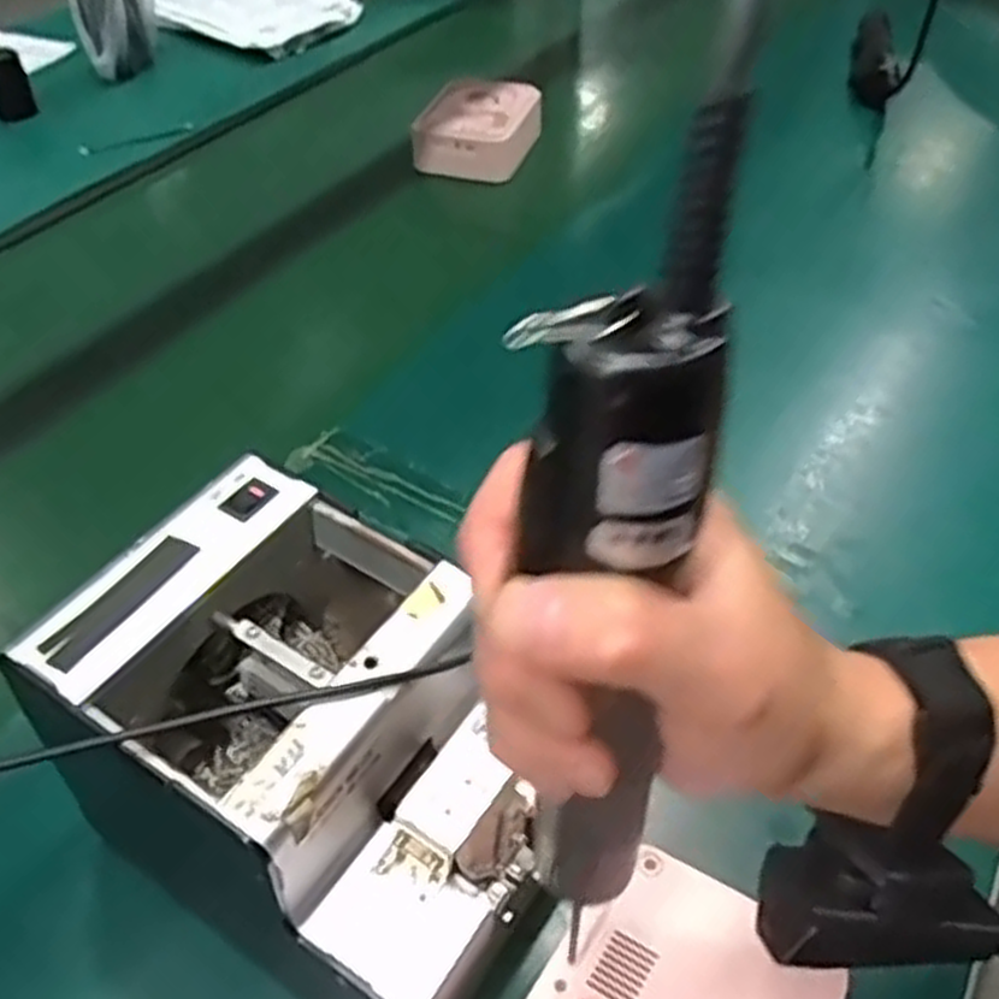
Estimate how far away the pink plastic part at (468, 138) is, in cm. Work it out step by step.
Edges: (410, 129), (541, 129)
True size ~ 12.7 cm
Apparent size = 541 - 410 = 131 px
Focal length ~ 960 px
Depth = focal length * true size / apparent size = 960 * 12.7 / 131 = 93.1 cm
